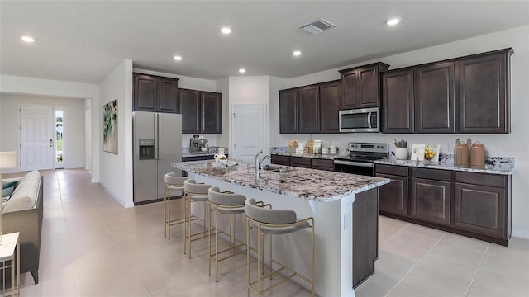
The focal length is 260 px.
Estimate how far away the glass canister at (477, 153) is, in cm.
350.6
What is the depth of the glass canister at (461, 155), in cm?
366.2
